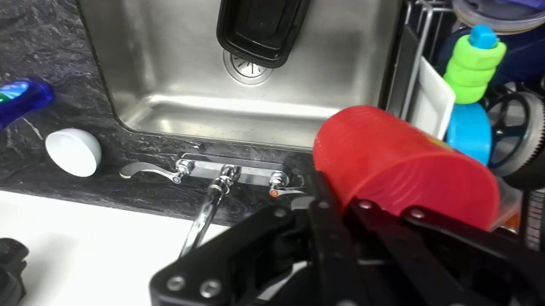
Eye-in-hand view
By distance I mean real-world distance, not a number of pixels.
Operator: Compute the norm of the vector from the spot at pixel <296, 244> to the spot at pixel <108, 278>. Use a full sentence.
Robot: The spot at pixel <108, 278> lies at a distance from the spot at pixel <296, 244> of about 71.8 cm.
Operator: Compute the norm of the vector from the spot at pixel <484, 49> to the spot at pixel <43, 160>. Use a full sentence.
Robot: The spot at pixel <43, 160> lies at a distance from the spot at pixel <484, 49> of about 99.2 cm.
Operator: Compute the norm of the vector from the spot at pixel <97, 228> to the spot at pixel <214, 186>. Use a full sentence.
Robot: The spot at pixel <214, 186> lies at a distance from the spot at pixel <97, 228> of about 38.0 cm.
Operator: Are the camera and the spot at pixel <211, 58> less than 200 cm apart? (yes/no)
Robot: yes
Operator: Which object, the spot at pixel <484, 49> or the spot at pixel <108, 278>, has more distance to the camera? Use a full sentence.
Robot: Comparing how far the spot at pixel <484, 49> and the spot at pixel <108, 278> are from the camera, the farther is the spot at pixel <108, 278>.
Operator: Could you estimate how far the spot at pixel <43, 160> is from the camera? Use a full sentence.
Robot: From the lens, the spot at pixel <43, 160> is about 84.4 cm away.
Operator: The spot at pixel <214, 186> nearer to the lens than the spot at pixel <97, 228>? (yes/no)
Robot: yes
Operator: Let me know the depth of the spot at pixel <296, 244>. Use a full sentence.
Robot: The spot at pixel <296, 244> sits 12.4 cm from the camera.
